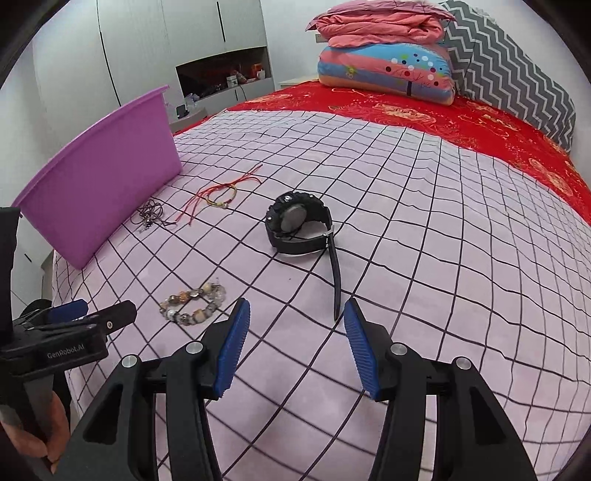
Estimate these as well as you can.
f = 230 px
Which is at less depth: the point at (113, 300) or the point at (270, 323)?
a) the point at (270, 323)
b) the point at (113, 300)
a

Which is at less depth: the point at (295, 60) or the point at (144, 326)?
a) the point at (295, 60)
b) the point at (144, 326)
b

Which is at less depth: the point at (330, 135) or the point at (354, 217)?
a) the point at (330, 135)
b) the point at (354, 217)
b

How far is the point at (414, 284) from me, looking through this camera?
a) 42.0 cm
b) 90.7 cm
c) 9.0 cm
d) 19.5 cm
d

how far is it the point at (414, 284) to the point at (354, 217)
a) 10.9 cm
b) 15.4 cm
a

